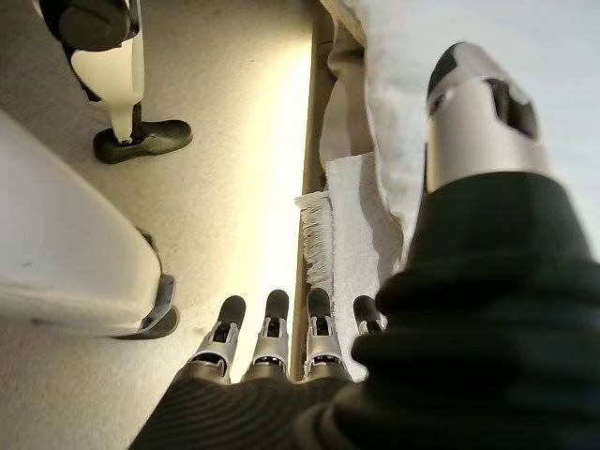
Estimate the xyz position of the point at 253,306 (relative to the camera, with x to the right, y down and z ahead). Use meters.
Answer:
(-0.074, 0.148, 0.525)

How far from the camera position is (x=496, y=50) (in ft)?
0.926

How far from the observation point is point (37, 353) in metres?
0.446

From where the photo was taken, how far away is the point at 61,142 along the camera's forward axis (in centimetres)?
56.3

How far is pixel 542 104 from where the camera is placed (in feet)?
0.837

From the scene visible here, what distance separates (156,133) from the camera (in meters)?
0.557

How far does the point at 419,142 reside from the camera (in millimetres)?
261

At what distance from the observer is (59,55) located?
602 mm

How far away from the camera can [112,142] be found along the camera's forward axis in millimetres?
544

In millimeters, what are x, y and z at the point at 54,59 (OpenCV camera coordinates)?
(-494, -340, 602)
